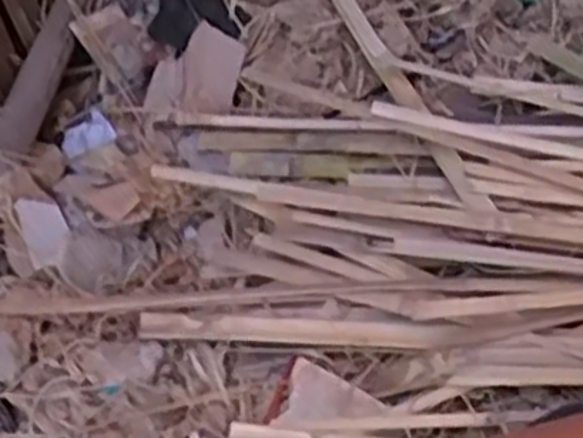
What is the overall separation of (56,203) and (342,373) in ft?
1.117

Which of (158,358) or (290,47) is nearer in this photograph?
(158,358)

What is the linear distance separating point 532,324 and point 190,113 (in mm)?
430

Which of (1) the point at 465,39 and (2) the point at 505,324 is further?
(1) the point at 465,39

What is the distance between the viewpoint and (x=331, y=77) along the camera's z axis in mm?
1073

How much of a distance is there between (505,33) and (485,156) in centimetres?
26.8

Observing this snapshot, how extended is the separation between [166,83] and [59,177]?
0.523 ft

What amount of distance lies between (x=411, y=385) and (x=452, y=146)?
9.31 inches

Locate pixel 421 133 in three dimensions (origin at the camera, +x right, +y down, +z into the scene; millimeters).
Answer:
(124, -82, 907)

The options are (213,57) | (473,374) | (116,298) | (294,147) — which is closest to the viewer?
(473,374)

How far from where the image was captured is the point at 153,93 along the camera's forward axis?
1.069 m

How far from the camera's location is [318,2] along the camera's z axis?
1.126 metres

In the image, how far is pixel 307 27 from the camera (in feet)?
3.620

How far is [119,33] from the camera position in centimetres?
114.0

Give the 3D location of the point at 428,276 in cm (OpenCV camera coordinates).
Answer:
(12.4, 5.2, 85.8)

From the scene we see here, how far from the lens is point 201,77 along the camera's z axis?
1.077 metres

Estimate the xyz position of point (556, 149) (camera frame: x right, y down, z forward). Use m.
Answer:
(0.249, -0.066, 0.880)

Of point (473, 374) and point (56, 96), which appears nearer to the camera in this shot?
point (473, 374)

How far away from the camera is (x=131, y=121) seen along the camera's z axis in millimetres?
1053

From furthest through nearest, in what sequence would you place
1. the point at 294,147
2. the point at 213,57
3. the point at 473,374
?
the point at 213,57, the point at 294,147, the point at 473,374

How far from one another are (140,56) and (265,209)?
32.4 centimetres

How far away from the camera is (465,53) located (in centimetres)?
107.8

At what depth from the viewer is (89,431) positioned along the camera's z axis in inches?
31.75
